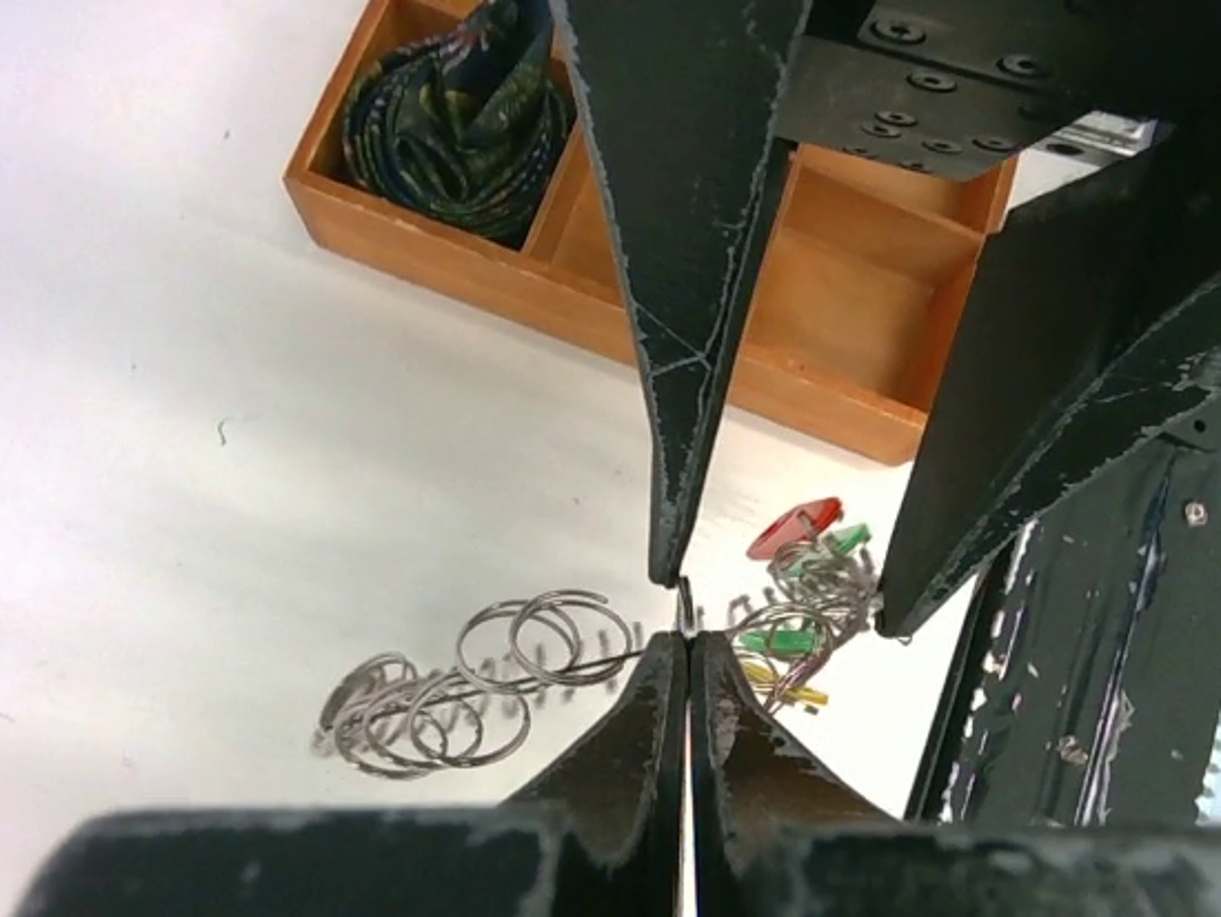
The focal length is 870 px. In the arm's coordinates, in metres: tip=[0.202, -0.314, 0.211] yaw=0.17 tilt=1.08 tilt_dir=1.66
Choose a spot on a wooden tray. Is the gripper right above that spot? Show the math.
Wooden tray: at (869, 271)
Going straight down, the gripper lands at: (615, 678)
Error right in the image ≈ 0.110 m
Error up in the image ≈ 0.179 m
Image right, in the arm's axes = (cos(yaw), sin(yaw)) = (cos(0.17), sin(0.17)) = (0.986, 0.169)
Image up, in the arm's axes = (-sin(yaw), cos(yaw)) = (-0.169, 0.986)
Move = error right * image right + error up * image up = 0.110 * (0.986, 0.169) + 0.179 * (-0.169, 0.986) = (0.078, 0.195) m
Target = tip + move = (0.202, -0.314) + (0.078, 0.195) = (0.280, -0.119) m
Length of the move = sqrt(0.078^2 + 0.195^2) = 0.210 m
Lined up (within 0.02 m)? 0.210 >= 0.02, so no
